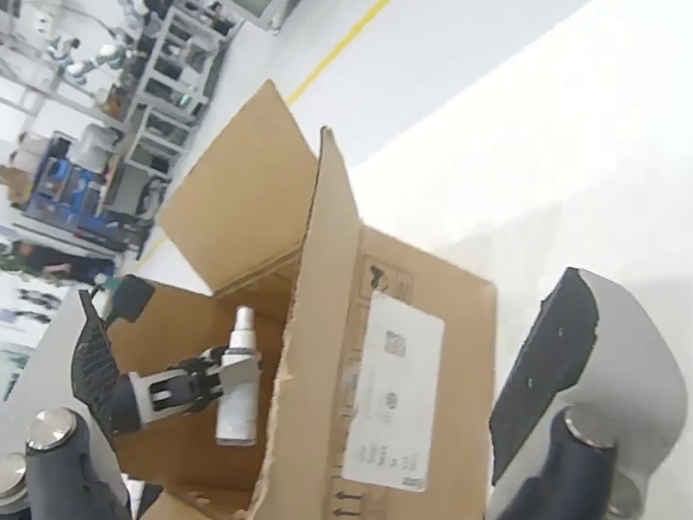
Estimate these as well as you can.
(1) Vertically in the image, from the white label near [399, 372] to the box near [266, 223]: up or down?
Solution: up
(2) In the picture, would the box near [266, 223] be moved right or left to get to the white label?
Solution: right
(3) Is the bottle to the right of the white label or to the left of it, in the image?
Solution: left
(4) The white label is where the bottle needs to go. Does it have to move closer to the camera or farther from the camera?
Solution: closer
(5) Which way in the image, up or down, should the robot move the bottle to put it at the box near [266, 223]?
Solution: up
